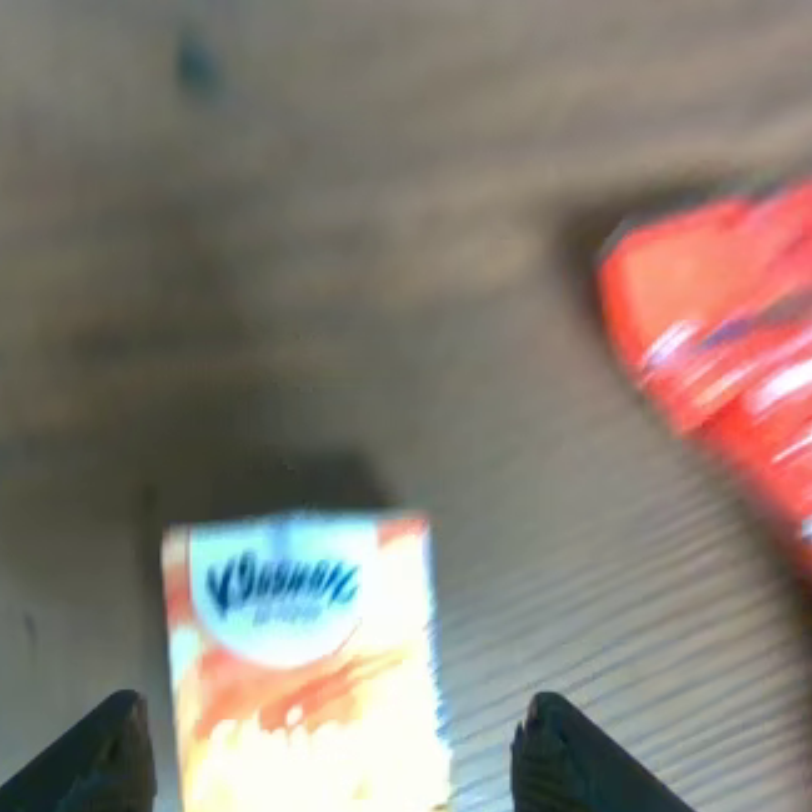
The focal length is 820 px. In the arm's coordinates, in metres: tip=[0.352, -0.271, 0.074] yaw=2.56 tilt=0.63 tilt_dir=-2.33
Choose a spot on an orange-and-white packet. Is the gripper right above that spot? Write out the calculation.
Orange-and-white packet: at (313, 750)
Spot straight below the gripper: (285, 683)
Error right in the picture ~ 0.005 m
Error up in the picture ~ -0.012 m
Picture right, in the arm's axes = (cos(yaw), sin(yaw)) = (cos(2.56), sin(2.56)) = (-0.836, 0.549)
Picture up, in the arm's axes = (-sin(yaw), cos(yaw)) = (-0.549, -0.836)
Move = error right * picture right + error up * picture up = 0.005 * (-0.836, 0.549) + (-0.012) * (-0.549, -0.836) = (0.002, 0.013) m
New position = tip + move = (0.352, -0.271) + (0.002, 0.013) = (0.354, -0.258) m
Length of the move = sqrt(0.002**2 + 0.013**2) = 0.013 m
Lined up (within 0.02 m)? 0.013 < 0.02, so yes
